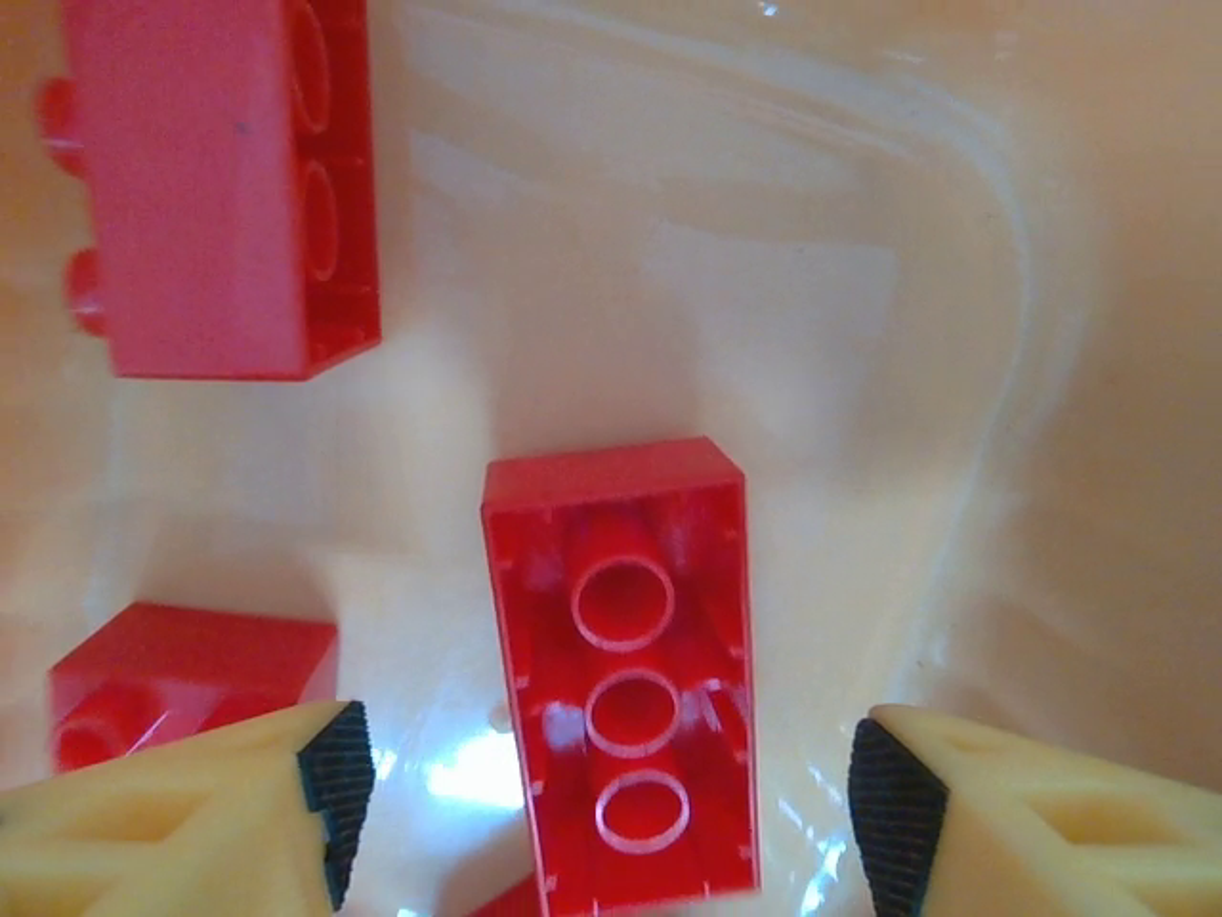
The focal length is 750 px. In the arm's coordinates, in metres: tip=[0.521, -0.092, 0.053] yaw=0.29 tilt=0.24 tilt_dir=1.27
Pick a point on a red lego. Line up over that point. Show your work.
Red lego: at (617, 545)
Where the gripper would land: (607, 719)
Offset right in the picture ≈ 0.002 m
Offset up in the picture ≈ 0.023 m
Picture right, in the arm's axes = (cos(yaw), sin(yaw)) = (cos(0.29), sin(0.29)) = (0.958, 0.286)
Picture up, in the arm's axes = (-sin(yaw), cos(yaw)) = (-0.286, 0.958)
Move = offset right × picture right + offset up × picture up = 0.002 × (0.958, 0.286) + 0.023 × (-0.286, 0.958) = (-0.005, 0.023) m
Goal = tip + move = (0.521, -0.092) + (-0.005, 0.023) = (0.516, -0.069) m
Length of the move = √((-0.005)² + 0.023²) = 0.024 m
Lined up to begin with (within 0.02 m)? 0.024 ≥ 0.02, so no
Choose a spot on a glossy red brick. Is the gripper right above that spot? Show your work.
Glossy red brick: at (163, 677)
Where the gripper would land: (607, 719)
Offset right in the picture ≈ -0.057 m
Offset up in the picture ≈ 0.006 m
Picture right, in the arm's axes = (cos(yaw), sin(yaw)) = (cos(0.29), sin(0.29)) = (0.958, 0.286)
Picture up, in the arm's axes = (-sin(yaw), cos(yaw)) = (-0.286, 0.958)
Move = offset right × picture right + offset up × picture up = -0.057 × (0.958, 0.286) + 0.006 × (-0.286, 0.958) = (-0.056, -0.011) m
Goal = tip + move = (0.521, -0.092) + (-0.056, -0.011) = (0.465, -0.103) m
Length of the move = √((-0.056)² + (-0.011)²) = 0.057 m
Lined up (within 0.02 m)? 0.057 ≥ 0.02, so no
